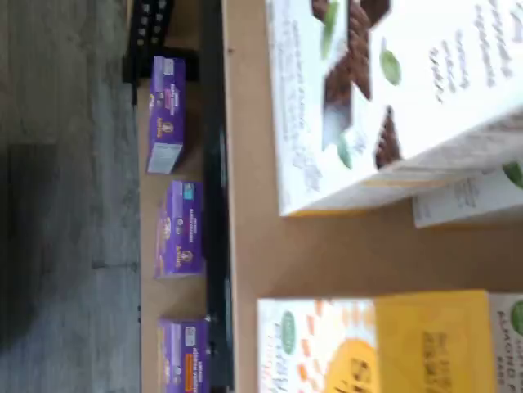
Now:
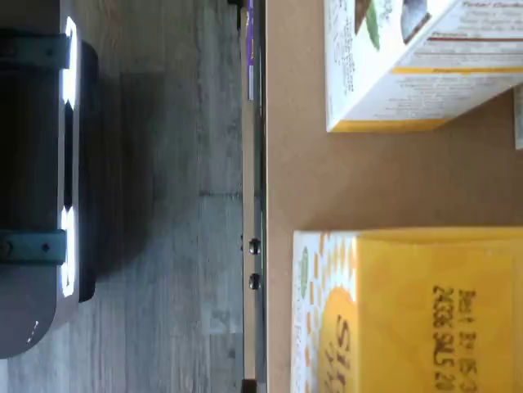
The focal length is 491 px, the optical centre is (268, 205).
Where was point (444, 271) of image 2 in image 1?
[427, 322]
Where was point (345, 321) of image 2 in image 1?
[363, 361]
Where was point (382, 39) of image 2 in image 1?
[353, 162]
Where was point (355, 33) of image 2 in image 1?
[322, 151]
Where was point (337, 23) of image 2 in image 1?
[297, 138]
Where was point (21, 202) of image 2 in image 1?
out of view
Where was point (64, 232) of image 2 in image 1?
out of view
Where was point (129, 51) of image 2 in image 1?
[18, 122]
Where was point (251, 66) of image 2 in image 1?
[158, 144]
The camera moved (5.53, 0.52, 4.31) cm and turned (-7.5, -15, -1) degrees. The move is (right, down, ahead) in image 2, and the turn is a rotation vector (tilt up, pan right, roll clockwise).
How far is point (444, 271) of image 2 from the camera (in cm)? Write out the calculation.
Match in image 1: (427, 322)
Lens distortion: small
Corrected for the turn = (427, 322) rotated by (7.5, 15, 1) degrees = (578, 270)
Shift in x = 578 - 444 = 134 px
Pixels from centre = 578 - 268 = 310 px
Depth = (focal length * move right - pixels from centre * move ahead) / shift = (491 * 5.53 - 310 * 4.31) / 134 = (2715.23 - 1336.1) / 134 = 1379.13 / 134 = 10.3 cm
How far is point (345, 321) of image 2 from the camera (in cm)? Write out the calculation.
Match in image 1: (363, 361)
Lens distortion: small
Corrected for the turn = (363, 361) rotated by (7.5, 15, 1) degrees = (499, 306)
Shift in x = 499 - 345 = 154 px
Pixels from centre = 499 - 268 = 231 px
Depth = (focal length * move right - pixels from centre * move ahead) / shift = (491 * 5.53 - 231 * 4.31) / 154 = (2715.23 - 995.61) / 154 = 1719.62 / 154 = 11.2 cm
